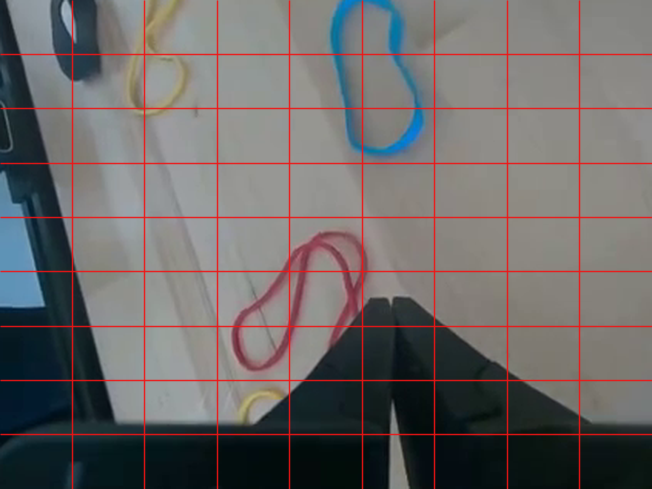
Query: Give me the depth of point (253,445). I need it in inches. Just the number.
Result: 1.3
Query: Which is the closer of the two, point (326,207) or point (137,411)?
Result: point (326,207)
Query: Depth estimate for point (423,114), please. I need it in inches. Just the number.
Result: 7.7
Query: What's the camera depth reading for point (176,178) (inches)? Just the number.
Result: 10.3
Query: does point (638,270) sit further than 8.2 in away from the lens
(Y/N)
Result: N.
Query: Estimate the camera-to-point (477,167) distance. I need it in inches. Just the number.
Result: 7.2
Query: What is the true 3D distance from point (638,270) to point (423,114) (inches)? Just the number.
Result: 3.7
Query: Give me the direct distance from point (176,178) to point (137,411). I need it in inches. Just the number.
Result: 4.9
